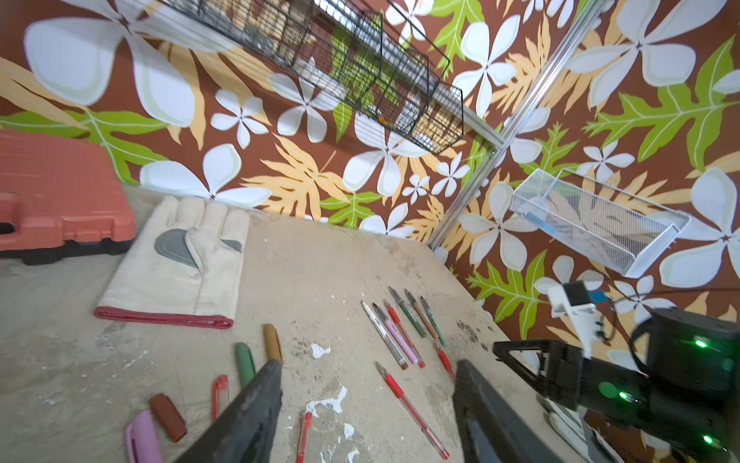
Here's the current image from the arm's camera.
how far do the fingers have to go forward to get to the orange case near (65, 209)
Give it in centimeters. Round it. Answer in a sentence. Answer: To be level with the orange case, the gripper must still advance 19 centimetres.
The orange case on the left side of the tool? Answer: yes
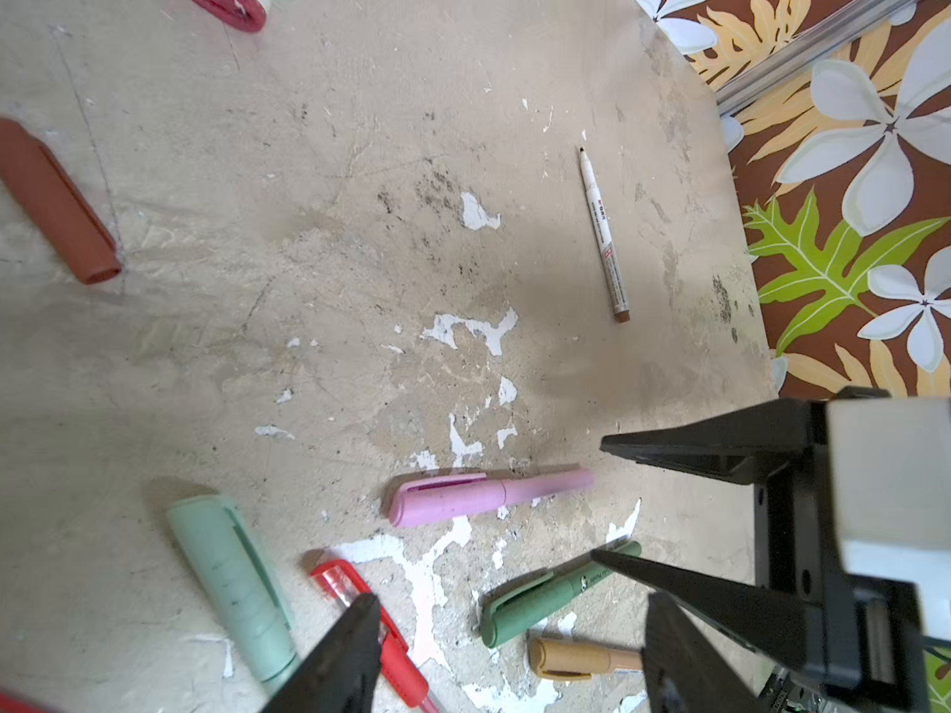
how far do the fingers have to go forward to get to the pink pen near (433, 499)
Give it in centimeters. Round it. Answer in a sentence. Answer: To be level with the pink pen near (433, 499), the gripper must still advance 8 centimetres.
The pink pen near (433, 499) on the left side of the tool? Answer: yes
